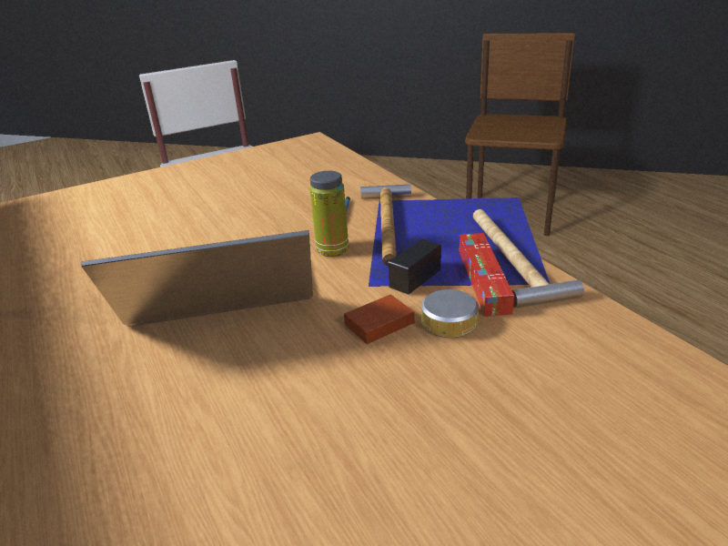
Which is further off, the laptop located at (205, 278) or the surface at (49, 306)?
=> The surface at (49, 306)
Tell me: the box located at (486, 275) or the hammer located at (387, 214), which is nearer the camera?
=> The box
What distance separates the jar located at (328, 213) from the camera? In millimetres, please. Roughly is fine.
=> About 1058 mm
